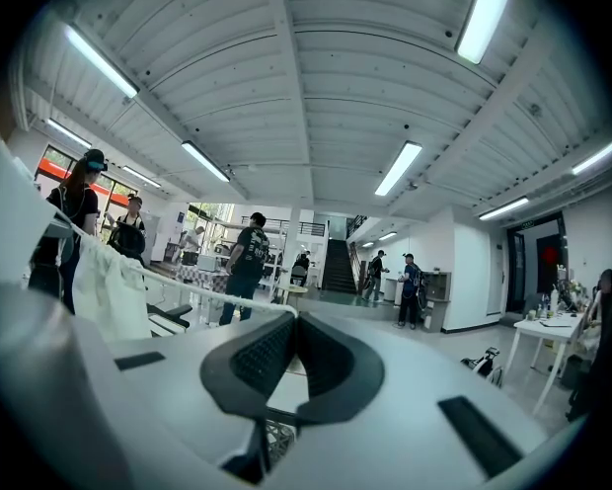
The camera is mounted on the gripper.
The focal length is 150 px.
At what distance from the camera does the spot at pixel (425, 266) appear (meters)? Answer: about 3.271 meters
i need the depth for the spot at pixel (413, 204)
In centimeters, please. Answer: about 297.5 centimeters
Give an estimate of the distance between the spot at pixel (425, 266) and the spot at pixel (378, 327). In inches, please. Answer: about 79.1 inches
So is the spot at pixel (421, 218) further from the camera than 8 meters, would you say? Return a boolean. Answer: false
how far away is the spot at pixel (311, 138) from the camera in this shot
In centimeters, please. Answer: about 183.7 centimeters
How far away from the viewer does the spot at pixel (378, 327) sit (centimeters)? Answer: about 284.6 centimeters
